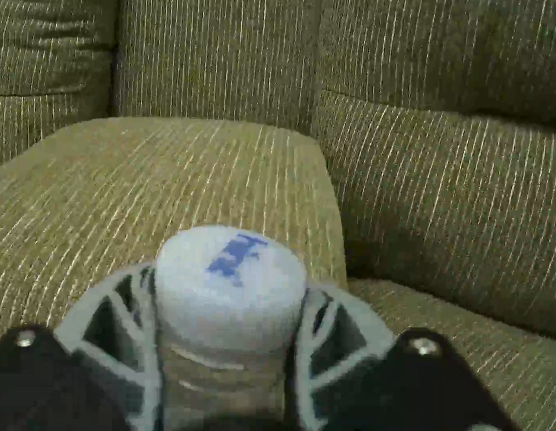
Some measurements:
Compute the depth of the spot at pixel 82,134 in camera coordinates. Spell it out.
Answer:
Fifteen inches.
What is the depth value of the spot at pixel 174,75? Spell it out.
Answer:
Twenty-one inches.
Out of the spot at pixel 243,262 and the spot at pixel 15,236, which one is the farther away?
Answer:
The spot at pixel 15,236.
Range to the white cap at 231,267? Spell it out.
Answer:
Four inches.
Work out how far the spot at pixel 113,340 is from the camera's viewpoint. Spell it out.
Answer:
Three inches.
